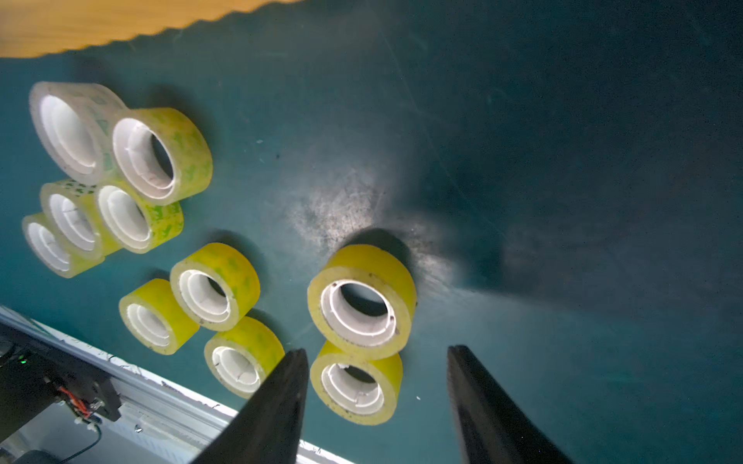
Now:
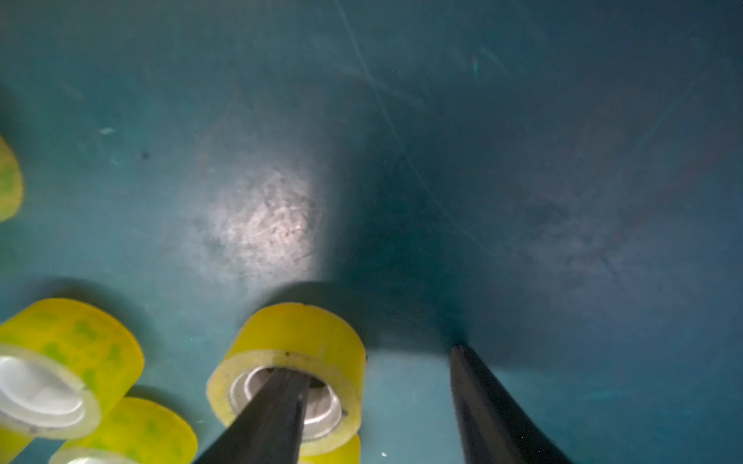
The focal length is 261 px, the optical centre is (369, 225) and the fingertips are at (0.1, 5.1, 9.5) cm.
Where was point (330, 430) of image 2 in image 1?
[382, 343]
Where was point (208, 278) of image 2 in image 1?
[304, 238]
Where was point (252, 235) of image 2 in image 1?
[334, 210]
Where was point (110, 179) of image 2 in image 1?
[257, 170]
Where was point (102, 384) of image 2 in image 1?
[240, 298]
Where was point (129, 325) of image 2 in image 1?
[254, 265]
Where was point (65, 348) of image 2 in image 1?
[224, 271]
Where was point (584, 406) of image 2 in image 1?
[598, 387]
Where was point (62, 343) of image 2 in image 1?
[223, 268]
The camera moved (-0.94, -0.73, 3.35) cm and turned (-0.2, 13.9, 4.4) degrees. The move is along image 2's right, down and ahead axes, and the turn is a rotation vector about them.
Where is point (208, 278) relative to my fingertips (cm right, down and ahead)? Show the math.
Same point in image 1: (304, 238)
Lens distortion: small
With the camera's turn undone = (304, 238) rotated by (0.2, -13.9, -4.4) degrees = (232, 246)
Parallax in y = 246 − 278 = -32 px
Pixels from centre = 246 − 225 = 21 px
Depth = (focal length × move down − pixels from centre × move ahead) ÷ parallax = (261 × (-0.73) − 21 × 3.35) ÷ (-32) = (-190.53 − 70.35) ÷ (-32) = -260.88 ÷ (-32) = 8.2 cm
Right of the camera ≈ -5.1 cm
Down from the camera ≈ 1.5 cm
Offset = (right, down, depth) − fingertips = (-5.1, 1.5, 8.2) − (0.1, 5.1, 9.5) = (-5.2, -3.6, -1.3) cm
Between the fingers? no
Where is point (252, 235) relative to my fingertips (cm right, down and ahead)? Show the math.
Same point in image 1: (334, 210)
Lens distortion: small, but non-square pixels can throw off triangulation
Estimated depth ≈ 8.0 cm
Right of the camera = (x − centre x) × depth ÷ focal length = (252 − 369) × 8.0 ÷ 261 = -3.6 cm
Down from the camera = (y − centre y) × depth ÷ focal length = (235 − 225) × 8.0 ÷ 261 = 0.3 cm
Offset = (right, down, depth) − fingertips = (-3.6, 0.3, 8.0) − (0.1, 5.1, 9.5) = (-3.7, -4.8, -1.5) cm
Between the fingers? no
